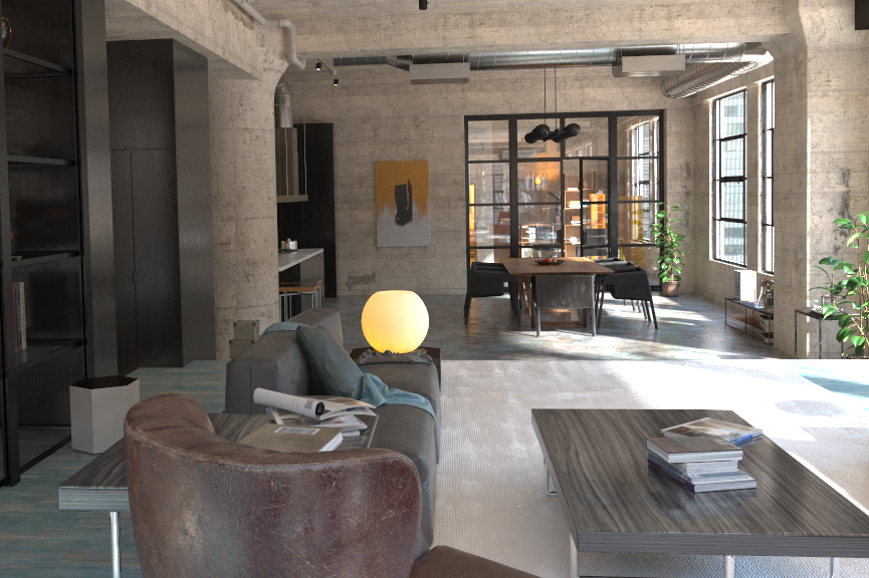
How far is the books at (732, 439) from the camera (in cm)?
363.3
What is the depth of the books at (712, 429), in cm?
363.2
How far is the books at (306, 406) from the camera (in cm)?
302.3
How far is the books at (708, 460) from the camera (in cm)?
312.2
